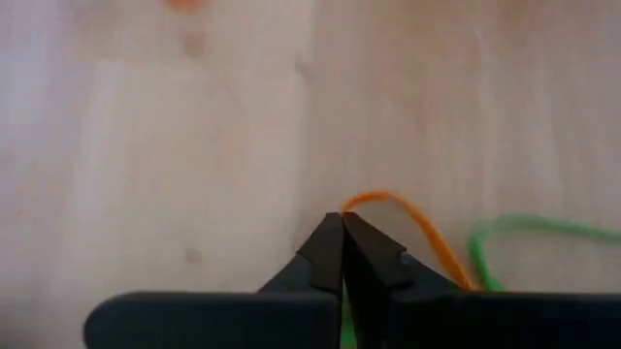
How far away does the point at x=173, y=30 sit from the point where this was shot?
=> 14.1cm
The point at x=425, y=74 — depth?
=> 12.4cm
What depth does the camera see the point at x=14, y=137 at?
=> 13.7cm
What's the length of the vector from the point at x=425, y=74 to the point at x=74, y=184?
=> 15.0cm
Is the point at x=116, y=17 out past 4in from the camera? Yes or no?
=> Yes
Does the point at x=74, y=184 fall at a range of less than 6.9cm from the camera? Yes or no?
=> No
